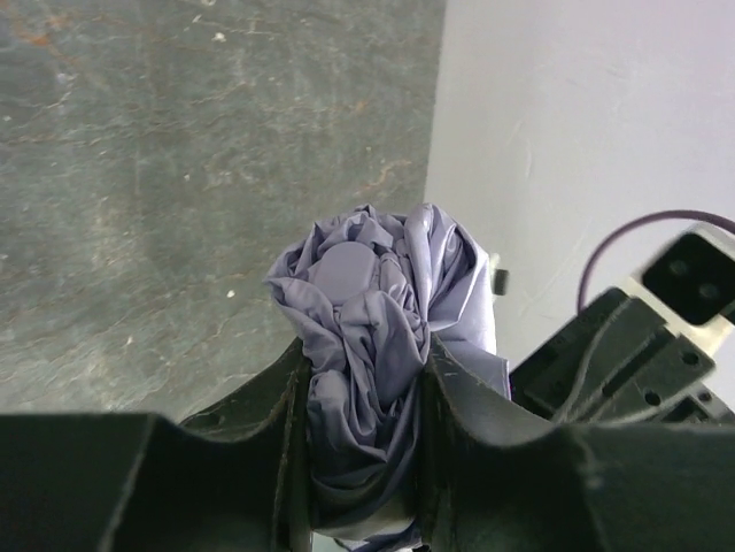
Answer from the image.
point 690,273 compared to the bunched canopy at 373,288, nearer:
bunched canopy at 373,288
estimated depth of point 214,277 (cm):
37.0
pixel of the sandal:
no sandal visible
